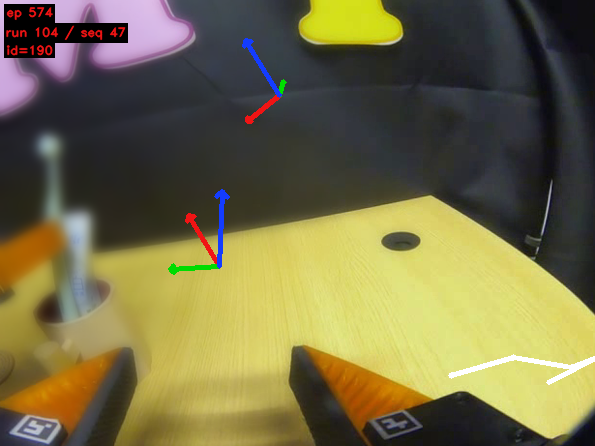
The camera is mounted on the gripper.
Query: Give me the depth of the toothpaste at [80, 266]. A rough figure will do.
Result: 190 millimetres.
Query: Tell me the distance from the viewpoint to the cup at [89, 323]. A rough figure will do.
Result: 162 millimetres.
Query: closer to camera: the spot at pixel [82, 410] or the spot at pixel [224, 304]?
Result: The spot at pixel [82, 410].
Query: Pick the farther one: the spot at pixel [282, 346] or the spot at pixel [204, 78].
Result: The spot at pixel [204, 78].
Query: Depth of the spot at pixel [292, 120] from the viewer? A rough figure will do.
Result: 418 millimetres.
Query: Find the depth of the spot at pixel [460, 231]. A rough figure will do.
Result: 381 millimetres.
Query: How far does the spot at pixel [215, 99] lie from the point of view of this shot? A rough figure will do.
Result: 376 millimetres.
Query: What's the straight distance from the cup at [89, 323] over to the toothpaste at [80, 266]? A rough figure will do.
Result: 56 millimetres.
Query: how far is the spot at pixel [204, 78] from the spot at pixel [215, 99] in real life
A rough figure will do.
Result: 35 millimetres.
